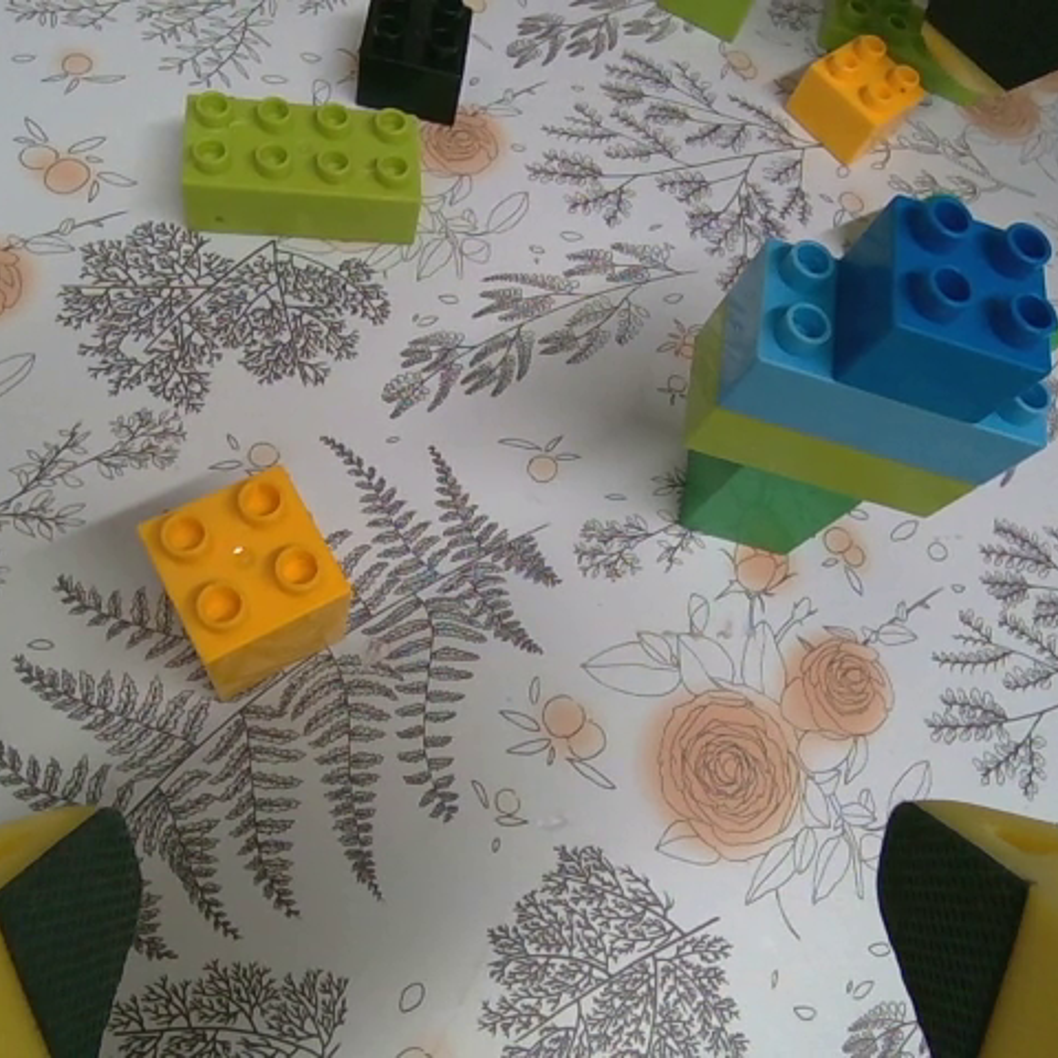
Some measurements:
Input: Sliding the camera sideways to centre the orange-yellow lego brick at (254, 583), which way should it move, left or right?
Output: Left
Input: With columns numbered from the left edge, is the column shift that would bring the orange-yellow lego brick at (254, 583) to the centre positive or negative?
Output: Positive
